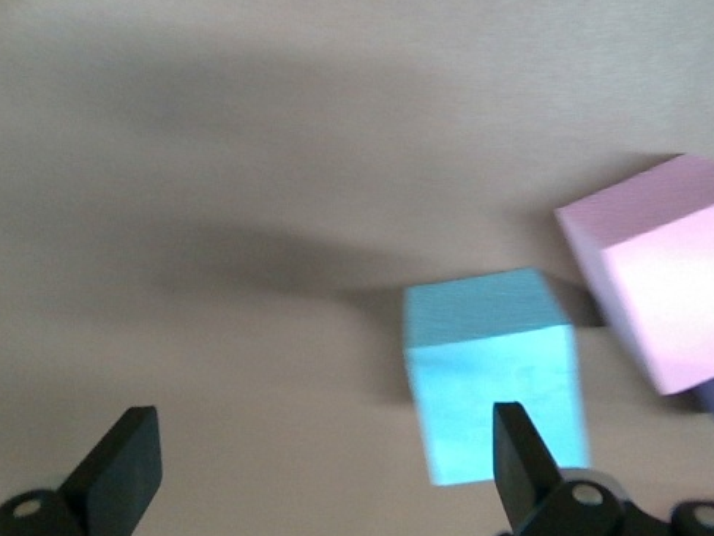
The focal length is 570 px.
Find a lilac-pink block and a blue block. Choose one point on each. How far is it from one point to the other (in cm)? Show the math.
Lilac-pink block: pixel (688, 249), depth: about 19.6 cm
Blue block: pixel (486, 337), depth: about 21.2 cm
Gap in the image plane: about 7.5 cm
Depth gap = 21.2 - 19.6 = 1.6 cm
Distance = sqrt(gap in the image plane^2 + depth gap^2) = sqrt(7.5^2 + 1.6^2) = 7.7 cm
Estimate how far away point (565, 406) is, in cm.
21.5
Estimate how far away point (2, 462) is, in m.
0.304
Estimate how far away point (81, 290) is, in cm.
27.6
